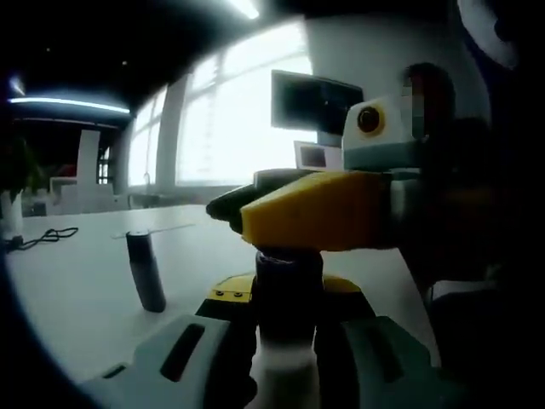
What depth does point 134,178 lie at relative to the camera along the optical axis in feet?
8.639

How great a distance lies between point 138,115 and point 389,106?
4.481 metres

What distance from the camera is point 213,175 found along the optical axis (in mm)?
1723

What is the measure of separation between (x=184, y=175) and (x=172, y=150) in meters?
0.485

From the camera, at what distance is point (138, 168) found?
100.99 inches

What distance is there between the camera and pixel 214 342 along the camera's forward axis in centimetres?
4.7

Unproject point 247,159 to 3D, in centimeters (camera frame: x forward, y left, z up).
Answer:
(154.8, 27.9, 36.1)

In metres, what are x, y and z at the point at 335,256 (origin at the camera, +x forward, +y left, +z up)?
(0.296, -0.098, -0.096)

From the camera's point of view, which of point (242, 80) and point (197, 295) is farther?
point (242, 80)

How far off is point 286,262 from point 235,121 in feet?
5.802

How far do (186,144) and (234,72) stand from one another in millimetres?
1024

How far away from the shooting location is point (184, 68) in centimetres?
203.9

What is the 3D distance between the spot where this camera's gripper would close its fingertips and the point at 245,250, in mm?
222

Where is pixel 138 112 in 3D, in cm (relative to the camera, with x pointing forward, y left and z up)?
(269.6, 307.0, 191.7)

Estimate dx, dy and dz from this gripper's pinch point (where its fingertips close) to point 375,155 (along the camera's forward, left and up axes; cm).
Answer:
(0.8, -8.2, 8.8)

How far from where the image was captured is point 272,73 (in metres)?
0.842

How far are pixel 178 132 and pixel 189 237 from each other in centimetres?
216.7

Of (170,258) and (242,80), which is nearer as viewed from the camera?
(170,258)

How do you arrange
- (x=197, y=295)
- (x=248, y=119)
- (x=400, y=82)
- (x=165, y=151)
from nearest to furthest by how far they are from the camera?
1. (x=197, y=295)
2. (x=400, y=82)
3. (x=248, y=119)
4. (x=165, y=151)

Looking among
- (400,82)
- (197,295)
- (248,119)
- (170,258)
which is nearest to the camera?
(197,295)

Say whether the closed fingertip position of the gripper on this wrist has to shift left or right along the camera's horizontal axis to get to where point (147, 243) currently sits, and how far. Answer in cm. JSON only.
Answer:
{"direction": "left", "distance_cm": 11.6}

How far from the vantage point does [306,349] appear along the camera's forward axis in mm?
80

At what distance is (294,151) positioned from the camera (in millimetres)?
959

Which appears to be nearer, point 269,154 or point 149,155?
point 269,154

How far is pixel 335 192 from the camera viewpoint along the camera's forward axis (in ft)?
0.184

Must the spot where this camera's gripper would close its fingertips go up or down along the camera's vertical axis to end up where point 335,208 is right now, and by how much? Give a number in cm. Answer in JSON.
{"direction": "up", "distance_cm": 4.8}

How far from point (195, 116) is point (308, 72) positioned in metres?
1.401
